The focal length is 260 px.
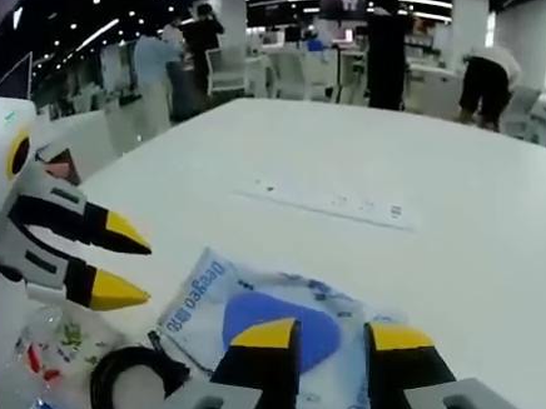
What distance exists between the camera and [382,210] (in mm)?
351

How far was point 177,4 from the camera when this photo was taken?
14.122 feet

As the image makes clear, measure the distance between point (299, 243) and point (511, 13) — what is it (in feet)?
19.04

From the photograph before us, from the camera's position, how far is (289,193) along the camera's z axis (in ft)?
1.35

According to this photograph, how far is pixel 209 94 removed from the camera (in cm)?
277.1

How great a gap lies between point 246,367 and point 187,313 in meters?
0.20

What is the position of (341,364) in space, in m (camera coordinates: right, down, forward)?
(0.046, 0.123, 0.172)

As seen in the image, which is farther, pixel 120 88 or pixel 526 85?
pixel 120 88

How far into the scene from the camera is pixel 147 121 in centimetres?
390.1

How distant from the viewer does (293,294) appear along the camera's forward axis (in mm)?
248

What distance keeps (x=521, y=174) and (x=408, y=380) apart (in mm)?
618

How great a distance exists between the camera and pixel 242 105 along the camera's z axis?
3.110ft

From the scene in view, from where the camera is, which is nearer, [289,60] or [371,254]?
[371,254]

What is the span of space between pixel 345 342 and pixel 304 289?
0.07 metres

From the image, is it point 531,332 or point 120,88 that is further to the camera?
point 120,88

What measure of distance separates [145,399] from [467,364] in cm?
28.9

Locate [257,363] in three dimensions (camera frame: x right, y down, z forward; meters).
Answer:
(-0.007, 0.049, 0.072)

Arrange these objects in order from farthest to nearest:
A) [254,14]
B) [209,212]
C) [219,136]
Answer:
[254,14], [219,136], [209,212]

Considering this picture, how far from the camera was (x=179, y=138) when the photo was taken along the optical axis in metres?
0.71

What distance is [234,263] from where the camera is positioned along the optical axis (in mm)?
280

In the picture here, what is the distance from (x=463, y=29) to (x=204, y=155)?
546.7 centimetres

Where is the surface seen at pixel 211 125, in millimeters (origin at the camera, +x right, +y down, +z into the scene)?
(-195, -236, 772)

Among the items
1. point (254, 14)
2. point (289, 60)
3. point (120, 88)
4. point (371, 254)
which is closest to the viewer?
point (371, 254)
